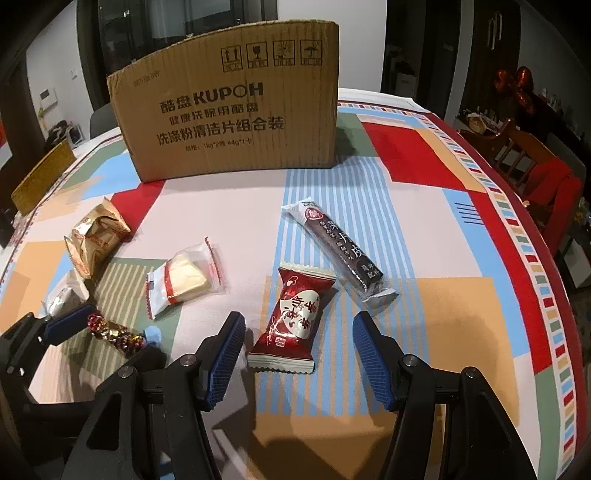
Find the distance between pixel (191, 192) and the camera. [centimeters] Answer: Roughly 21.1 cm
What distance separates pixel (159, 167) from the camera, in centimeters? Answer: Roughly 21.0 cm
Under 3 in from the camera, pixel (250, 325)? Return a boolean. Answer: False
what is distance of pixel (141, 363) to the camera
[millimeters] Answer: Roughly 93 mm
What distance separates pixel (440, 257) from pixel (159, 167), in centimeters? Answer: Roughly 29.3 cm
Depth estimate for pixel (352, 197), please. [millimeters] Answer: Roughly 198 mm
